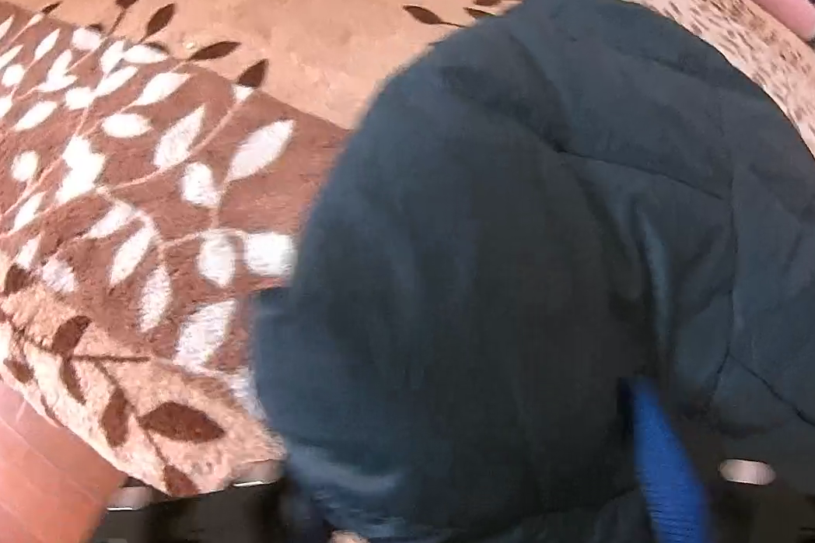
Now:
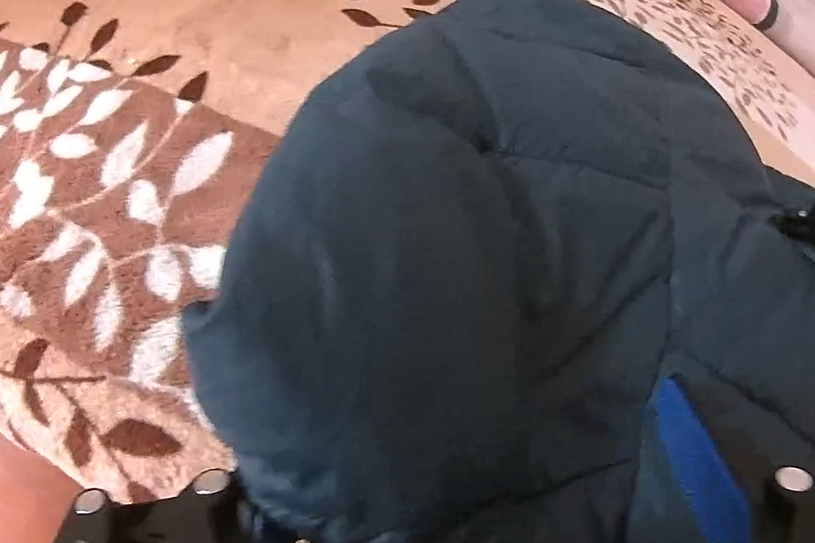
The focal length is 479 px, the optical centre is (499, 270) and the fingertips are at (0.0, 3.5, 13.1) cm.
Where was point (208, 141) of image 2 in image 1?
[267, 128]
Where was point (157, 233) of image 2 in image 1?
[211, 217]
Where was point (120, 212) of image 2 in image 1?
[173, 194]
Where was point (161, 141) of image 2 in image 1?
[218, 126]
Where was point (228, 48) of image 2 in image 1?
[287, 38]
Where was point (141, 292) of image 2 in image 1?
[192, 275]
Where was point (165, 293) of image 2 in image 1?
[216, 277]
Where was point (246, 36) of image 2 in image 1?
[306, 27]
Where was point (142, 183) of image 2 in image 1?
[197, 166]
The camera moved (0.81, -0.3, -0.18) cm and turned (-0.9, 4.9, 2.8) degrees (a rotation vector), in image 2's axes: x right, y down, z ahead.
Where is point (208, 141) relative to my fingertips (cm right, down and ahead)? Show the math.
In image 1: (267, 128)
Lens distortion: too large to triangulate
Depth by eye ~ 18.1 cm
Right of the camera ~ -13.1 cm
Down from the camera ~ -5.8 cm
From the fingertips = (right, down, depth) - fingertips = (-13.1, -5.8, 18.1) - (0.0, 3.5, 13.1) = (-13.1, -9.3, 5.0) cm
Would the fingertips close on that exact spot? no
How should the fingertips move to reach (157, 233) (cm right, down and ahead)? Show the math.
In image 1: (211, 217)
Lens distortion: too large to triangulate
Depth by eye ~ 15.5 cm
Right of the camera ~ -13.6 cm
Down from the camera ~ -1.4 cm
From the fingertips = (right, down, depth) - fingertips = (-13.6, -1.4, 15.5) - (0.0, 3.5, 13.1) = (-13.6, -4.9, 2.4) cm
Would the fingertips close on that exact spot? no
